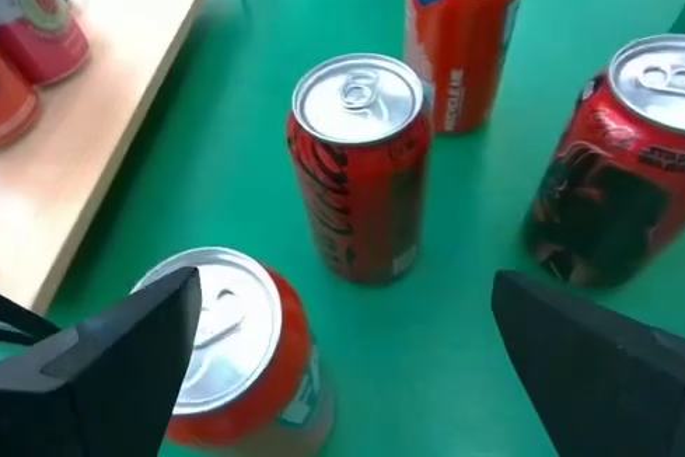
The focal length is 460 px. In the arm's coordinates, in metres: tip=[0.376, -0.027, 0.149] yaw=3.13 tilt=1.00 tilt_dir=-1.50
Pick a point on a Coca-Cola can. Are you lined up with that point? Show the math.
Coca-Cola can: at (362, 163)
Where the gripper would land if lowered vertically: (364, 426)
Offset right in the picture ~ 0.007 m
Offset up in the picture ~ 0.071 m
Picture right, in the arm's axes = (cos(yaw), sin(yaw)) = (cos(3.13), sin(3.13)) = (-1.000, 0.012)
Picture up, in the arm's axes = (-sin(yaw), cos(yaw)) = (-0.012, -1.000)
Move = offset right * picture right + offset up * picture up = 0.007 * (-1.000, 0.012) + 0.071 * (-0.012, -1.000) = (-0.008, -0.071) m
Target = tip + move = (0.376, -0.027) + (-0.008, -0.071) = (0.368, -0.098) m
Length of the move = sqrt((-0.008)**2 + (-0.071)**2) = 0.071 m
Lined up (within 0.02 m)? 0.071 >= 0.02, so no
